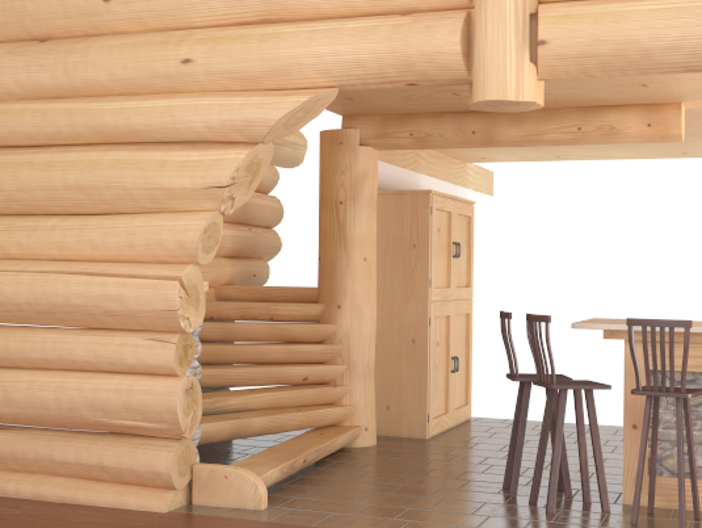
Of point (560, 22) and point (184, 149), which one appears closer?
point (560, 22)

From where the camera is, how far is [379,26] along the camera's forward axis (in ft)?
23.5

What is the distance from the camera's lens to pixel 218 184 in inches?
298

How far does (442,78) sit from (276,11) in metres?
1.19

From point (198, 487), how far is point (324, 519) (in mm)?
924

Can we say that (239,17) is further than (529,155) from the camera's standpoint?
No

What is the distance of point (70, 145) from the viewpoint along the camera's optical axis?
8087 millimetres

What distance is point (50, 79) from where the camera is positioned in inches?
312

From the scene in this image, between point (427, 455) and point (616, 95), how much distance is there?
11.3ft

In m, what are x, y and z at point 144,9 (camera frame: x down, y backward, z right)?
(-1.70, -7.71, -1.38)

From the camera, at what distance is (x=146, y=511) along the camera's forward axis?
756 cm

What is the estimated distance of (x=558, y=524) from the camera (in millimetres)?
7520

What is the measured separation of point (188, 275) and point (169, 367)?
24.4 inches

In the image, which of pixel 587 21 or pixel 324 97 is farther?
pixel 324 97

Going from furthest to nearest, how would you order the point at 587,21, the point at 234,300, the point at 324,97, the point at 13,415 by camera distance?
the point at 234,300 > the point at 13,415 > the point at 324,97 > the point at 587,21

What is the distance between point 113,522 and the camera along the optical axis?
7.21 meters

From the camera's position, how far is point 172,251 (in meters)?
7.69

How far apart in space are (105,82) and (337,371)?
3884mm

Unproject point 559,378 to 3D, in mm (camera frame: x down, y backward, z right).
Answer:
(817, -8402, 1480)

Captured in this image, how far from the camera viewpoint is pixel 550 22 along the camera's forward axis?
680 cm

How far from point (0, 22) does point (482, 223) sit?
9201mm

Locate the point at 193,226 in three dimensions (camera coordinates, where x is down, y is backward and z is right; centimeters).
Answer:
(-25, -762, -104)

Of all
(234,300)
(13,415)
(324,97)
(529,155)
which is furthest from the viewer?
(529,155)
